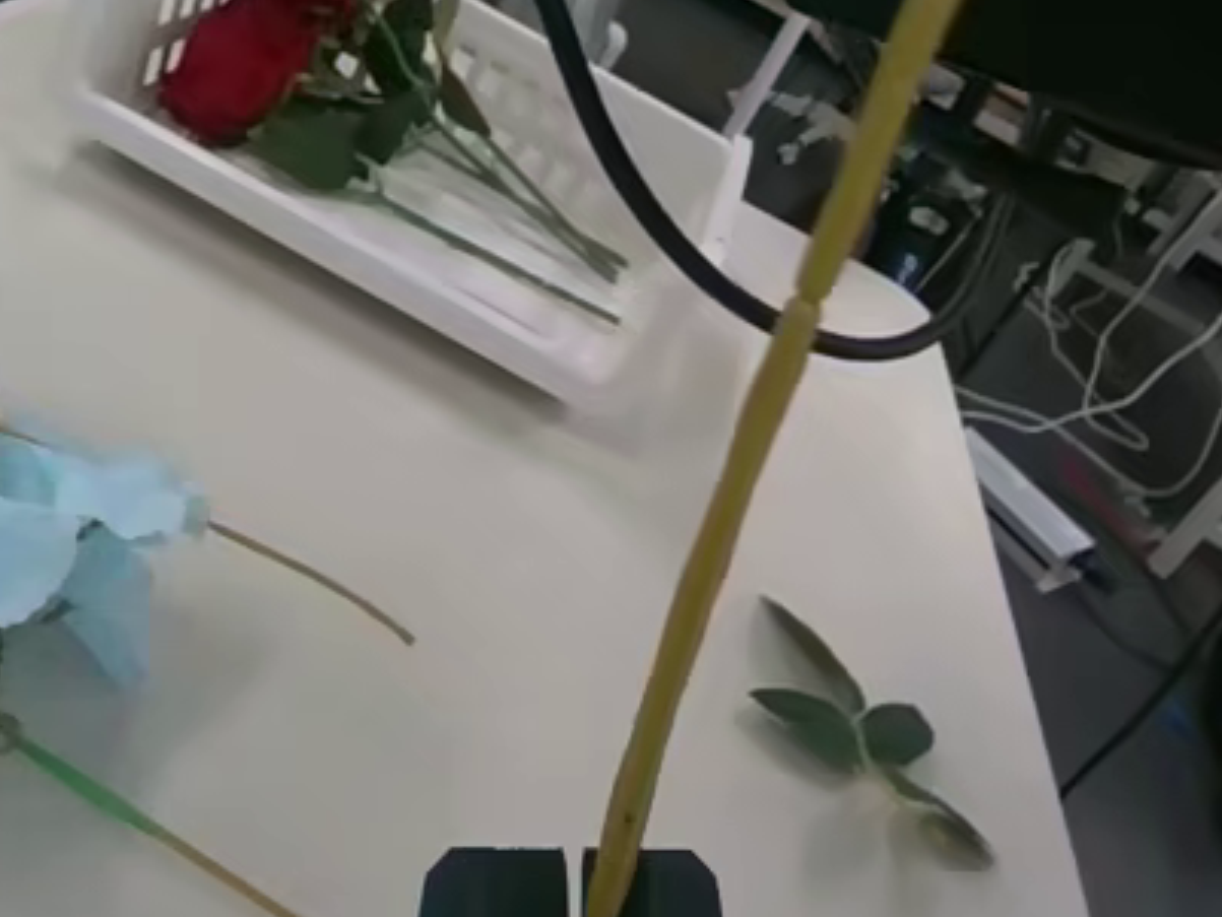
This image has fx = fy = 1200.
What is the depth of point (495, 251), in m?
0.76
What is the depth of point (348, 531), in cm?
50.3
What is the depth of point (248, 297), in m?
0.61
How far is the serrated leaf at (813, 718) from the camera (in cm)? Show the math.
Real span ≈ 4.5 cm
Edge pixels: (782, 689), (859, 763)
Apparent span = √((859 − 782)² + (763 − 689)²) = 107 px
Distance = focal length × real span / apparent span = 1200 × 4.5 / 107 = 50.5 cm
